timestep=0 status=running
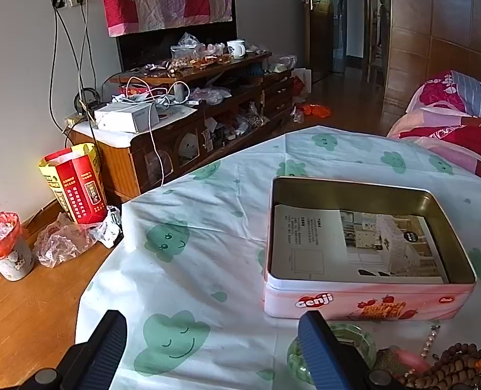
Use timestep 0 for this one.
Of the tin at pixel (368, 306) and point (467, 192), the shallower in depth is the tin at pixel (368, 306).
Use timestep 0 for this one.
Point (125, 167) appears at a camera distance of 116.4 cm.
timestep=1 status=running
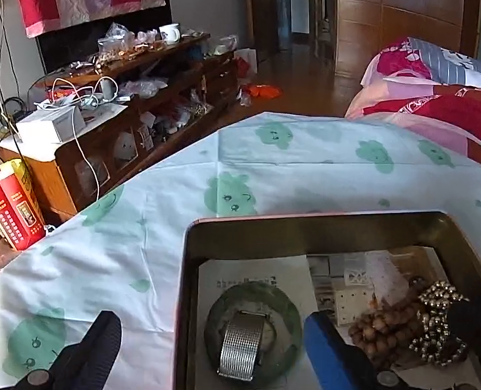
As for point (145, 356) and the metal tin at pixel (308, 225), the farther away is the metal tin at pixel (308, 225).
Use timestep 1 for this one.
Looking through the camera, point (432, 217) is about 20.2 cm away.
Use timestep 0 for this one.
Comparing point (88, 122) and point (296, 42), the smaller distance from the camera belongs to point (88, 122).
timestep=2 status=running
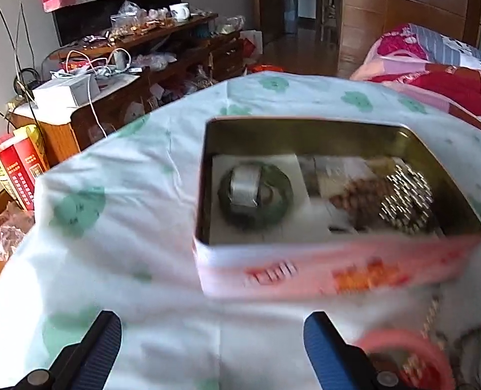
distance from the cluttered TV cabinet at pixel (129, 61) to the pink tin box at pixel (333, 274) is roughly 118.0 cm
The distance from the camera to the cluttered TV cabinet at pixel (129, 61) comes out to 107.3 cm.
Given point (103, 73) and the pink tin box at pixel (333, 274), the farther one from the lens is point (103, 73).
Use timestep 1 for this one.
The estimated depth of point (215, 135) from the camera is 35.9 cm.
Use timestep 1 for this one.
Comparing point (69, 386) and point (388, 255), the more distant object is point (388, 255).
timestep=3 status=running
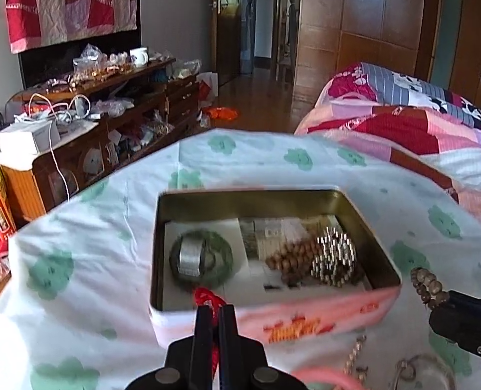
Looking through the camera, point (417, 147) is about 73.6 cm away.
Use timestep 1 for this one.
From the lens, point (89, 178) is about 101.4 cm away.
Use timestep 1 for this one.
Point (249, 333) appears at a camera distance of 12.7 cm.
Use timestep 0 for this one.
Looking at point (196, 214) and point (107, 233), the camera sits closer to point (196, 214).
